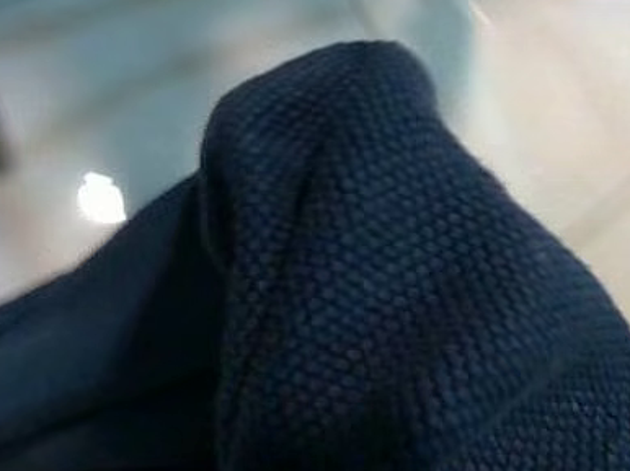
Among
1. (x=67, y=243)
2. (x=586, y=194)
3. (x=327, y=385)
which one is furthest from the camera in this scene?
(x=586, y=194)

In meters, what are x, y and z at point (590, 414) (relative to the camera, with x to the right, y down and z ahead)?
(0.024, 0.015, 0.056)

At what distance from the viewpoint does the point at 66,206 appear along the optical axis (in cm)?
71.7

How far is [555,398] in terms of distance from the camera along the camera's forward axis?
0.181 ft

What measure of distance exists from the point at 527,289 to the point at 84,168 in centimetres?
73.1

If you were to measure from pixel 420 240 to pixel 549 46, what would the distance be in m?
1.018

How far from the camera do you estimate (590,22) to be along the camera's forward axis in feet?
3.309

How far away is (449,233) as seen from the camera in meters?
0.055

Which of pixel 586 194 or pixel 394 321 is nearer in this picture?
pixel 394 321

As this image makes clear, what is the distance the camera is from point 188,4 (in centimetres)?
81.0

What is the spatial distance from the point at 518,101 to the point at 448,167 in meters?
0.932

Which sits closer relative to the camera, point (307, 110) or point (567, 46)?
point (307, 110)

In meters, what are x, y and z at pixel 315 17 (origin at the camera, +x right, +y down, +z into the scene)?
(0.002, -0.283, 0.852)

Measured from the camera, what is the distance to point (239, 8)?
82.5 cm

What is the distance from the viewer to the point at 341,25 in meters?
0.861

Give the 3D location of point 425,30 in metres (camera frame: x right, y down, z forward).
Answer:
(0.153, -0.285, 0.900)

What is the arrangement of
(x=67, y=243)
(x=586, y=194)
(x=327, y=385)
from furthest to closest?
(x=586, y=194) > (x=67, y=243) > (x=327, y=385)

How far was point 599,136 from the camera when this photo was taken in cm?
96.6

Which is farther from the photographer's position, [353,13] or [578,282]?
[353,13]

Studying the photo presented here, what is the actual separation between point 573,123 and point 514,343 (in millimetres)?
991

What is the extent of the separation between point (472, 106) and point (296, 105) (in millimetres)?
883

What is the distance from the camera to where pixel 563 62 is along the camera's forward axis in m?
0.972
